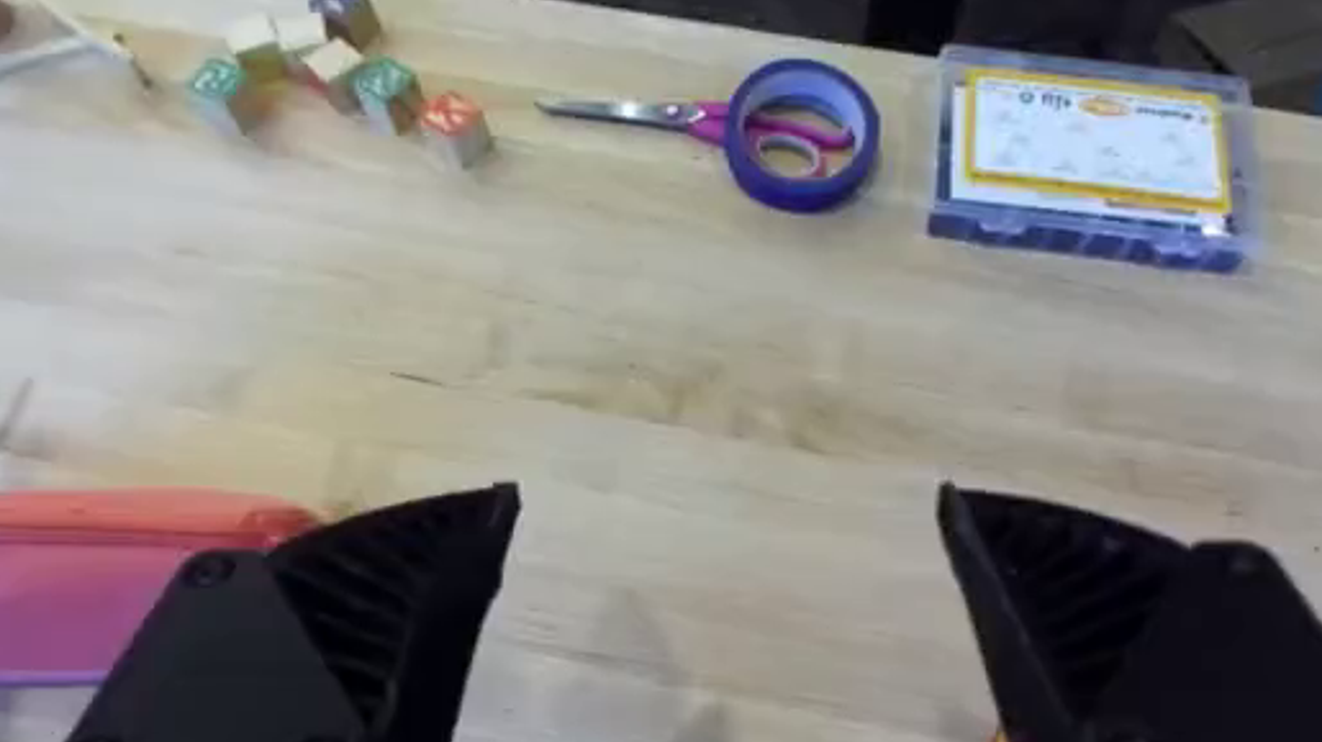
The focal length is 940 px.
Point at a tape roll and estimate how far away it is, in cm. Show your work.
Pixel: (797, 83)
Opposite edges: (727, 125), (877, 146)
Span in pixels = √((877 − 727)² + (146 − 125)²) = 151 px
Physical span ≈ 9.4 cm
Depth = focal length × physical span / span in pixels = 940 × 9.4 / 151 = 58.5 cm
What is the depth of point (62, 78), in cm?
64.0
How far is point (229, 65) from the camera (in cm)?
60.5
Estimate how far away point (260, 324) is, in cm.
55.5
